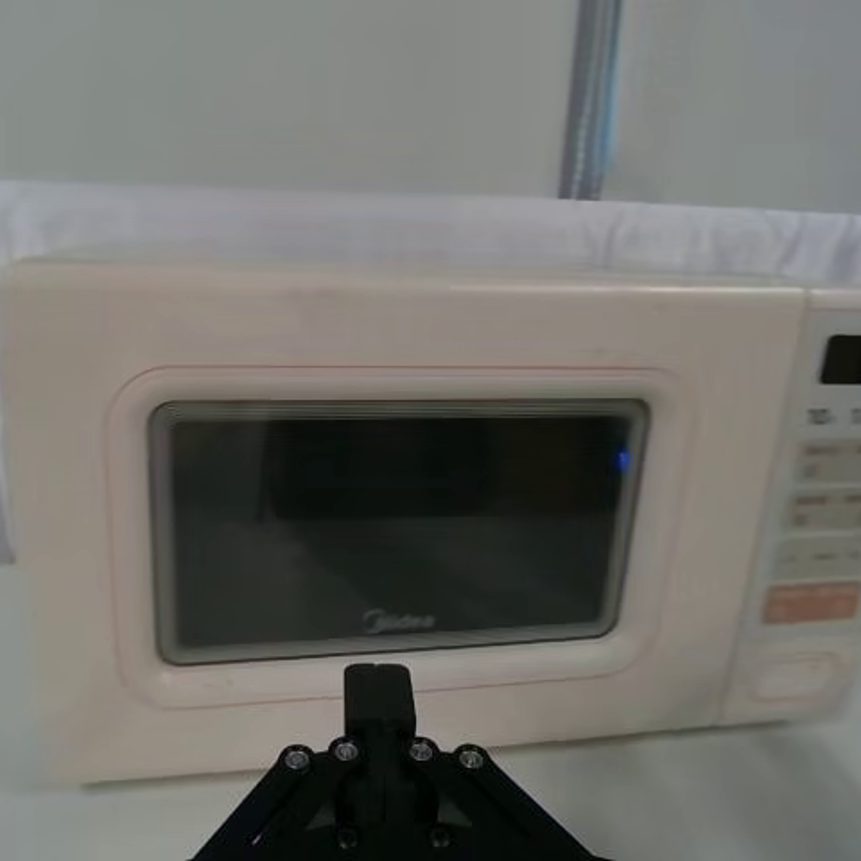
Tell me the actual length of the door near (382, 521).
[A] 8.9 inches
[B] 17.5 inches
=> A
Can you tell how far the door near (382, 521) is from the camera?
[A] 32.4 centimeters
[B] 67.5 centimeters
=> A
